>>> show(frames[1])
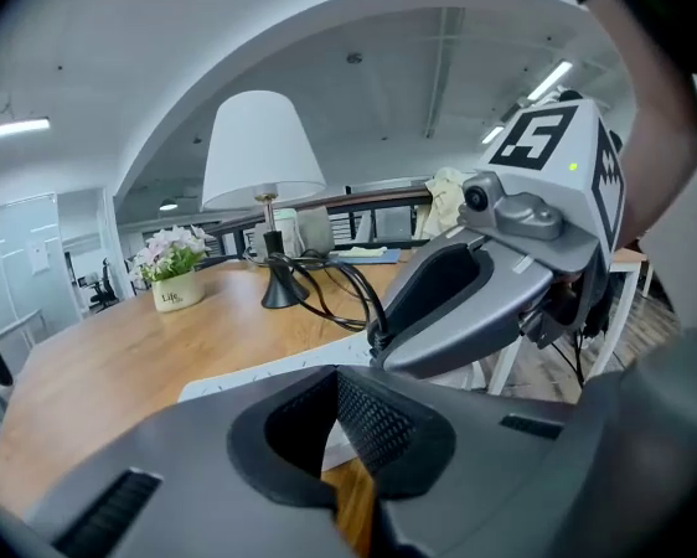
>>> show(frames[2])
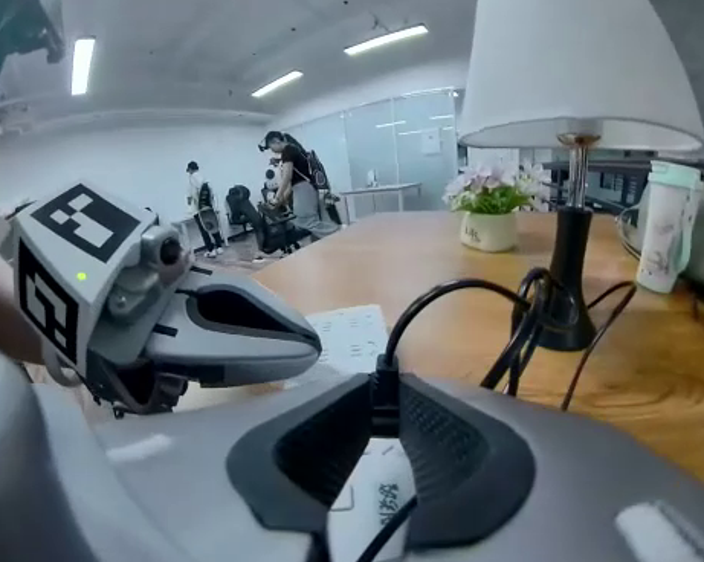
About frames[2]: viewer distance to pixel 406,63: 2846 mm
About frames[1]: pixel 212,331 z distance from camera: 248 mm
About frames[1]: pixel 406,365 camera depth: 90 mm
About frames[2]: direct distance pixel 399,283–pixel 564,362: 247 mm
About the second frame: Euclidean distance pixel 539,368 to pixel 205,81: 5784 mm
